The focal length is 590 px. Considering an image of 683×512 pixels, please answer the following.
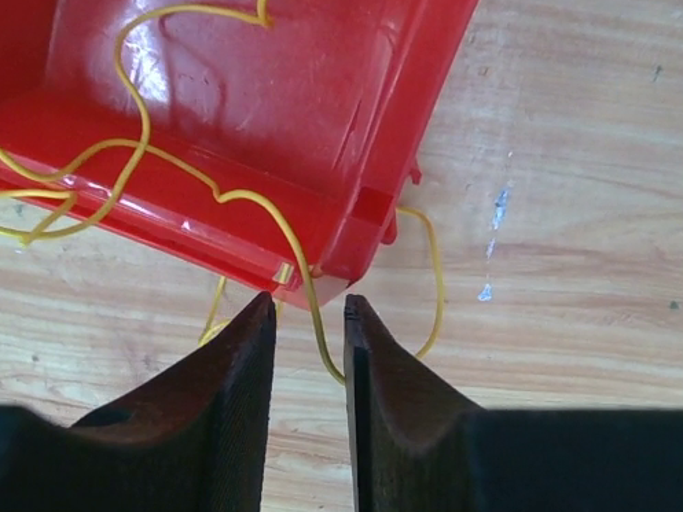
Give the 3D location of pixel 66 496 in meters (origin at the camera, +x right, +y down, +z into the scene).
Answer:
(-0.019, 0.016, 0.040)

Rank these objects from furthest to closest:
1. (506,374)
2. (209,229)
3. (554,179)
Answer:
(506,374)
(554,179)
(209,229)

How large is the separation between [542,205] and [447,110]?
4.5 cm

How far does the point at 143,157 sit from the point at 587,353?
0.550 feet

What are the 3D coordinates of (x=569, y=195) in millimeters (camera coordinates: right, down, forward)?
(74, -20, 192)

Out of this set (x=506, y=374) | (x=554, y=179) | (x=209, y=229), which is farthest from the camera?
(x=506, y=374)

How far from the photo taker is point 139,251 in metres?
0.215

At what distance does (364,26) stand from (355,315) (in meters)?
0.093

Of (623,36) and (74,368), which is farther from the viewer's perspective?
(74,368)

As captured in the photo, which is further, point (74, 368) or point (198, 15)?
point (74, 368)

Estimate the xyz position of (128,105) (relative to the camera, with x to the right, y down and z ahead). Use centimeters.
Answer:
(-6.9, -4.9, 18.8)

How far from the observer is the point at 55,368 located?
24.1 cm

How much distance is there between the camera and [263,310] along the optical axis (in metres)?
0.130

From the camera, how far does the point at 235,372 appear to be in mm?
93

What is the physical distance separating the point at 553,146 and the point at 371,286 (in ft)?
0.252

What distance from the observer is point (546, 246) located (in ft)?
0.658

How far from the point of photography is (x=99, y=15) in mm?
177

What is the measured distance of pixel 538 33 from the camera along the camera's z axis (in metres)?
0.172

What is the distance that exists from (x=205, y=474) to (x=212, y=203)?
0.112 meters

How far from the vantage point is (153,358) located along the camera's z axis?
0.235 m

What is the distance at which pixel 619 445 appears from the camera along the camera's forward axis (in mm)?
33

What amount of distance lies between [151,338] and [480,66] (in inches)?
6.14

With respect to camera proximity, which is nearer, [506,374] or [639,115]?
[639,115]
